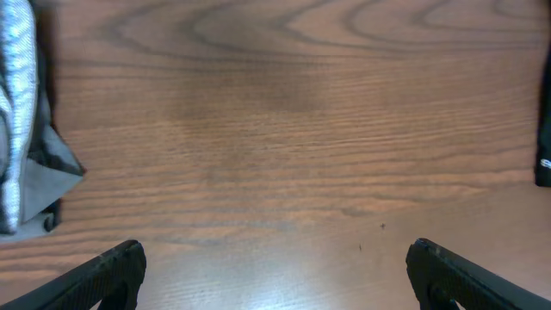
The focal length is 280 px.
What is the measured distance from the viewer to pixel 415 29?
38.3cm

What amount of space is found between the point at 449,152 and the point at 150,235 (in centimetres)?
37.8

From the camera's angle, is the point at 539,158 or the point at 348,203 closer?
the point at 348,203

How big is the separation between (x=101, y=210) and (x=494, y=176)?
1.583 feet

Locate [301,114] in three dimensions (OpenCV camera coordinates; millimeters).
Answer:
(29, -50, 338)

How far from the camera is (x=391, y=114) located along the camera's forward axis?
0.358m

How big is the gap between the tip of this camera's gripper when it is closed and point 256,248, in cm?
22.5

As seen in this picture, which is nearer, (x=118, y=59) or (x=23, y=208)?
(x=23, y=208)

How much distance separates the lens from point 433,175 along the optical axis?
1.170 feet

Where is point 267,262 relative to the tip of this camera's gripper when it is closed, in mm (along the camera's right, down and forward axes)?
(-11, 84, 213)

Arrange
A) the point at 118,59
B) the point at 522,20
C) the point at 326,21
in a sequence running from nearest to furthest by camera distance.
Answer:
the point at 118,59, the point at 326,21, the point at 522,20

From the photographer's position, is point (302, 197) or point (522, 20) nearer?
point (302, 197)

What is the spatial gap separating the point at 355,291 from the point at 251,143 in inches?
8.17

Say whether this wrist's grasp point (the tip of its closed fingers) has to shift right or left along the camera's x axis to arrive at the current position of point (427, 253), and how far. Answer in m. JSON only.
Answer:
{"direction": "right", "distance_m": 0.046}

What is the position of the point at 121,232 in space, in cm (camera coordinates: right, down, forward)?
(-16.2, 8.0, 28.7)

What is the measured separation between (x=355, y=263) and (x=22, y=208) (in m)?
0.333

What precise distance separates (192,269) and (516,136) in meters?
0.459

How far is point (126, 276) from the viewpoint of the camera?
0.086m

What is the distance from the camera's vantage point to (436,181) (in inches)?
14.04

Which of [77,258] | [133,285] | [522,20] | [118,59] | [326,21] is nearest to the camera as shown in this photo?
[133,285]

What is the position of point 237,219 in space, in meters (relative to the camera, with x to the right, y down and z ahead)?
(-0.045, 0.070, 0.309)

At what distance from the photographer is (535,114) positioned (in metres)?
0.397

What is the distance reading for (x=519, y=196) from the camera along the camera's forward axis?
0.374 metres

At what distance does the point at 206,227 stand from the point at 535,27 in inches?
21.67

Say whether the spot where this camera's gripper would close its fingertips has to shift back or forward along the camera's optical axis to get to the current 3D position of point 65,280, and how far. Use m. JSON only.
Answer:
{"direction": "back", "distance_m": 0.029}

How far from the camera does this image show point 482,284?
6.5 centimetres

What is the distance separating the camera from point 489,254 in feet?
1.162
